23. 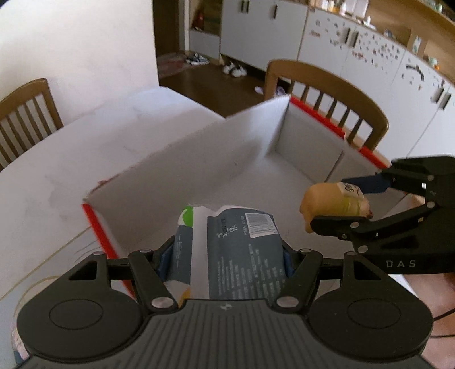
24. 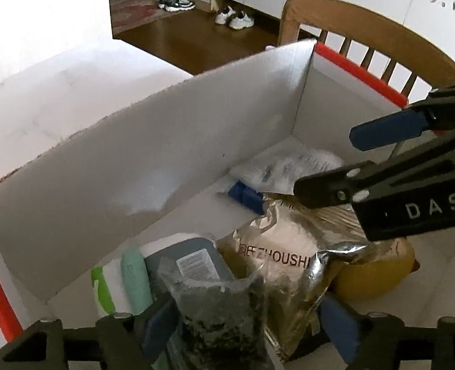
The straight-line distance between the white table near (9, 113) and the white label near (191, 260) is 12.9 in.
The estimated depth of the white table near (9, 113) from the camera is 13.4 in.
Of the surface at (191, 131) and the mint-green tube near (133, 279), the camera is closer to the mint-green tube near (133, 279).
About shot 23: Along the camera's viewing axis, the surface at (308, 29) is 50.7 in out.
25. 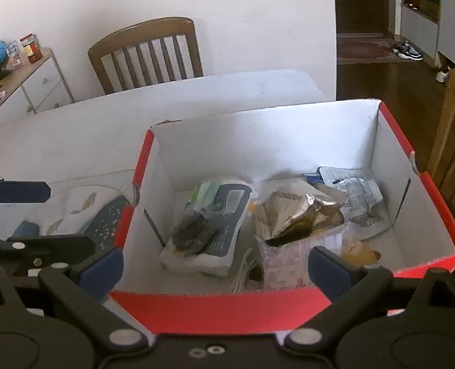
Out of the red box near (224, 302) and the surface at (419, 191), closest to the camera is the red box near (224, 302).
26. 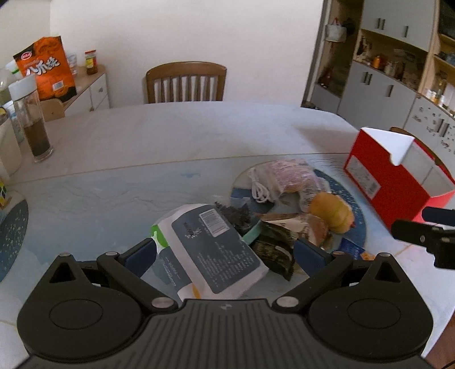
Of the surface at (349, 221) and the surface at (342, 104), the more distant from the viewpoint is the surface at (342, 104).
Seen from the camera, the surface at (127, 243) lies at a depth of 10.3 in.
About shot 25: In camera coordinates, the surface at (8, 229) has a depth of 16.8 in.
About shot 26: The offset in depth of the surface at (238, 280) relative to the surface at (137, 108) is -15.6 in.
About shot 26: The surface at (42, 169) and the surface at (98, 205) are 8.8 in apart.
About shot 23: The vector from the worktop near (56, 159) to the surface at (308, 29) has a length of 74.1 in.
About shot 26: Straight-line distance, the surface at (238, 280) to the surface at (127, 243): 6.5 in.
